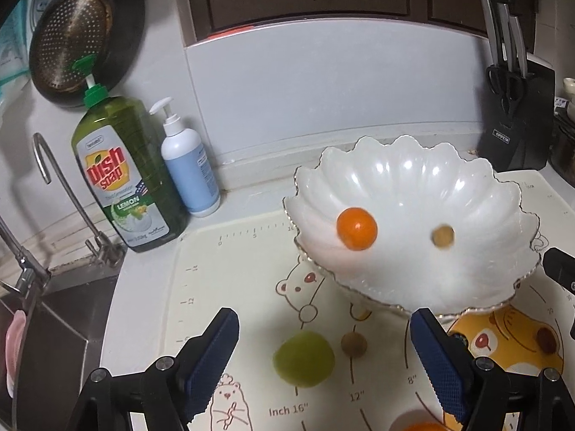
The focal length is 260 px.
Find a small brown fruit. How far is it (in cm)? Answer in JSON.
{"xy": [353, 343], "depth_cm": 20.6}
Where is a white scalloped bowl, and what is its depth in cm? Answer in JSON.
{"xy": [476, 192], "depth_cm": 30.8}
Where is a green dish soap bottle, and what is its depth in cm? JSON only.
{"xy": [125, 175], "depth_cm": 24.1}
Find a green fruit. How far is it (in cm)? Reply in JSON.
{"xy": [303, 359], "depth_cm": 17.6}
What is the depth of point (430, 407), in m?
0.174
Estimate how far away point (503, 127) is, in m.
0.361
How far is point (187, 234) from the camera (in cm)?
34.4
